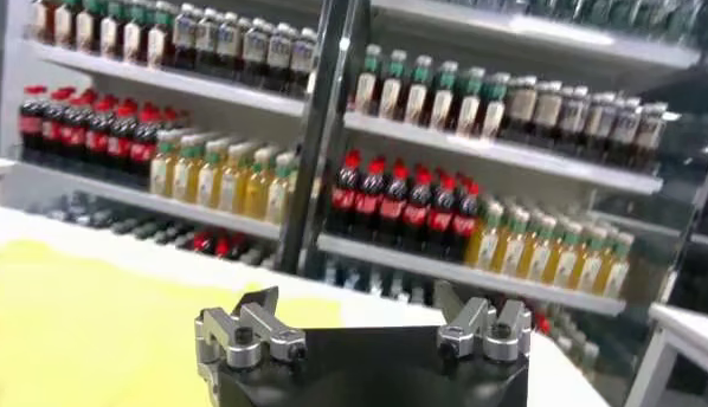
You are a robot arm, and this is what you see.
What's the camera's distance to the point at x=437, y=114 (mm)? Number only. 862
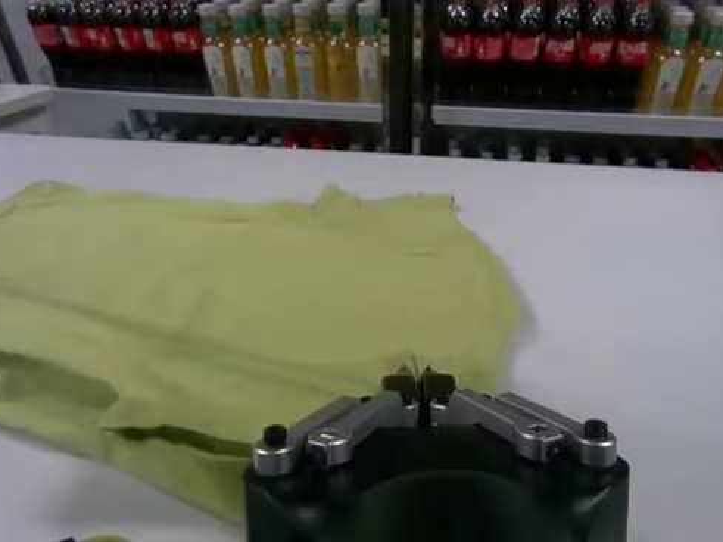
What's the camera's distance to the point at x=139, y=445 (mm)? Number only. 271
